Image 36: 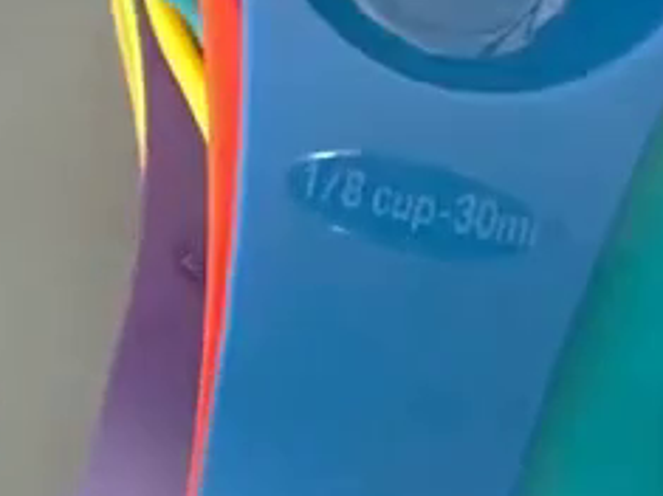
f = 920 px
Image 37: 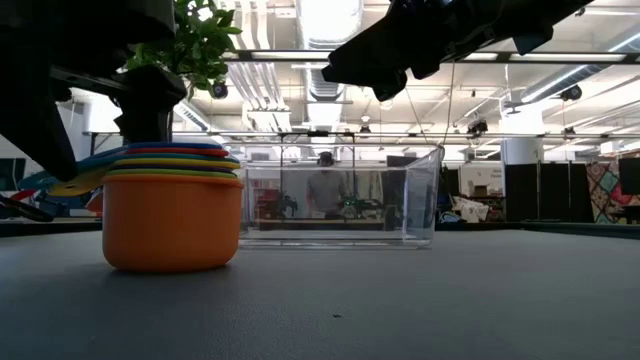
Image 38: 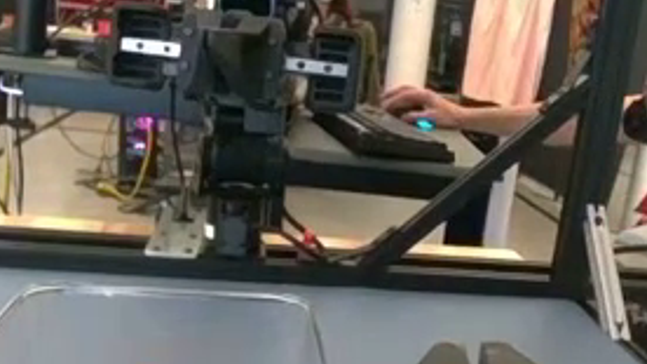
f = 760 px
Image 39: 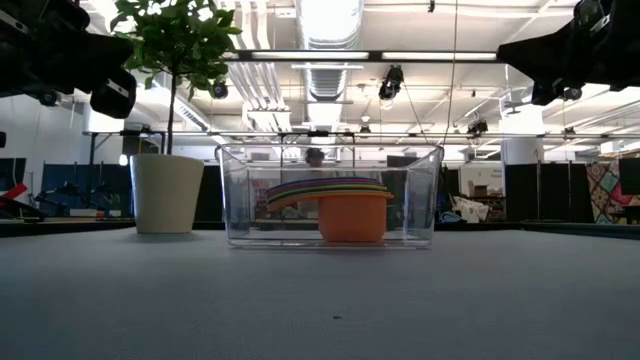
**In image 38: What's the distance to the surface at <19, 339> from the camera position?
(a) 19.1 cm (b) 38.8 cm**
b

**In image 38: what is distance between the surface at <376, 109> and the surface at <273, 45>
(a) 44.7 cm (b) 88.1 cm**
b

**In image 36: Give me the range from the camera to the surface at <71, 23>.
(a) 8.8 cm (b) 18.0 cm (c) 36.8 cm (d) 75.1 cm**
b

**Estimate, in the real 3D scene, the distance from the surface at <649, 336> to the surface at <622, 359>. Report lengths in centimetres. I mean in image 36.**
0.4 cm

